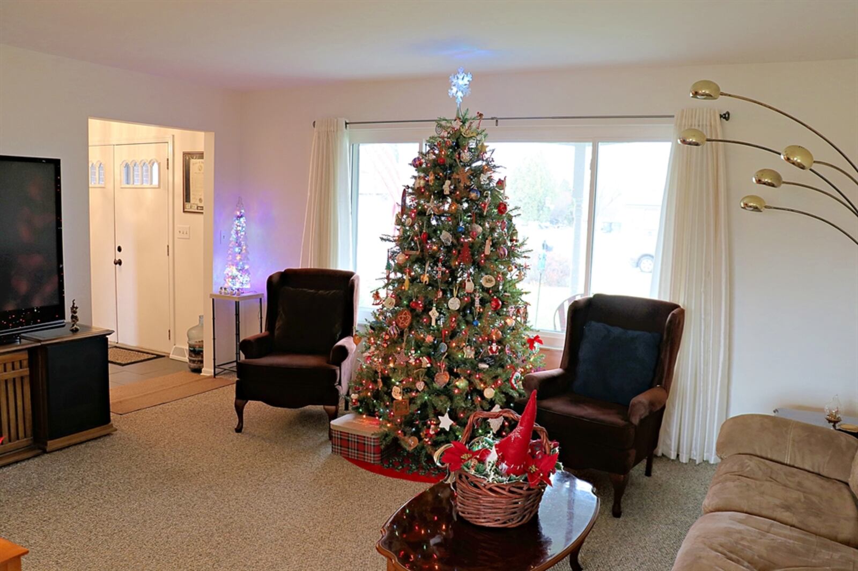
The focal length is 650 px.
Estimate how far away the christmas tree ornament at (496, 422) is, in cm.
316.8
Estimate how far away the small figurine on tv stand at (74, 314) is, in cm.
433.2
